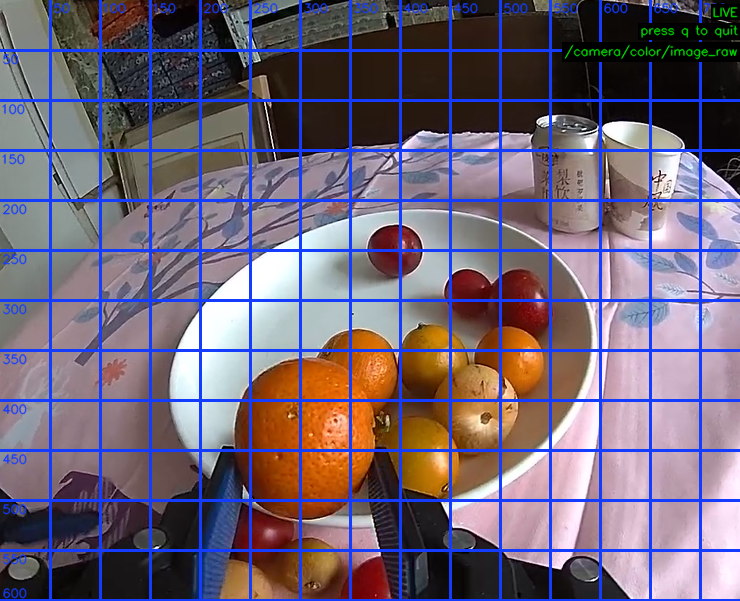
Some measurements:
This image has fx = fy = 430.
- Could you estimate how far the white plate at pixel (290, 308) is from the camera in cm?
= 32.3
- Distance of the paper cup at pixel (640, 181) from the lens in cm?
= 28.3
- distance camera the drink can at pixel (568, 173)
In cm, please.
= 31.0
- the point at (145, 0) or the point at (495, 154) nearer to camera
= point at (495, 154)
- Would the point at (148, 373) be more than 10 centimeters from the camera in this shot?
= Yes.
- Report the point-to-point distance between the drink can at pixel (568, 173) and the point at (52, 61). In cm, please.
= 163.3
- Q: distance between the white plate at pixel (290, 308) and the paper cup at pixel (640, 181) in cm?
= 29.7
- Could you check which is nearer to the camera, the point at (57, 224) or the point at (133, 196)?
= point at (57, 224)
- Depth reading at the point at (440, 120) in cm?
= 107.1
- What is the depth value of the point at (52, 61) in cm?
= 104.0
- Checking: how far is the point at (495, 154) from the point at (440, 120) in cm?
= 65.3
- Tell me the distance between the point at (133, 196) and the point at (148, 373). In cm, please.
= 135.0
